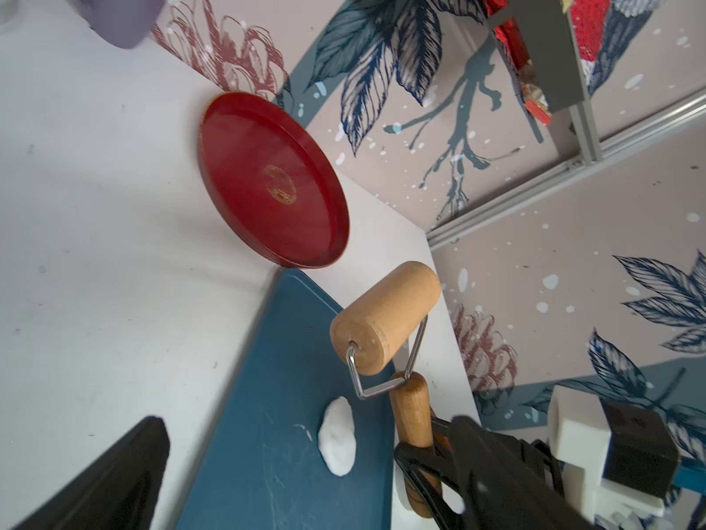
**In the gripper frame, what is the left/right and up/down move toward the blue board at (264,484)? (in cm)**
left: 4.5 centimetres, down: 22.8 centimetres

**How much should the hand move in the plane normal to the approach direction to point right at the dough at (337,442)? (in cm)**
right: 3.2 centimetres, down: 25.6 centimetres

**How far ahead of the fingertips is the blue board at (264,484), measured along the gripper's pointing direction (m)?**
0.104 metres

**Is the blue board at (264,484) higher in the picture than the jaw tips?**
no

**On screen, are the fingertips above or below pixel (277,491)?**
above

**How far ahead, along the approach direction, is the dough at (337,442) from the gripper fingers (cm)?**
16.2 centimetres

